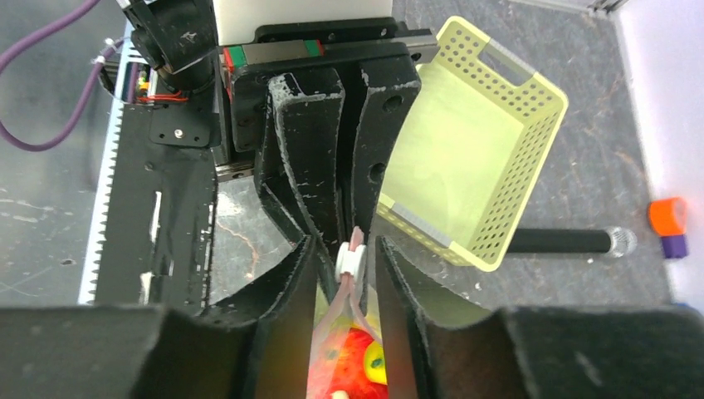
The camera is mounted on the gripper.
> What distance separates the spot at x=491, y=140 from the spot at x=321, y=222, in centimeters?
48.1 cm.
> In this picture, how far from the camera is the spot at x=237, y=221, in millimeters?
442 mm.
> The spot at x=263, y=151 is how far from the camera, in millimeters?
145 mm.
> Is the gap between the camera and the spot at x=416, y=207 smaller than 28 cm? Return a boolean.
False
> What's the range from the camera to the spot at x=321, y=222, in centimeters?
14.5 cm.
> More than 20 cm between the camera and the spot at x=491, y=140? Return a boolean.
True
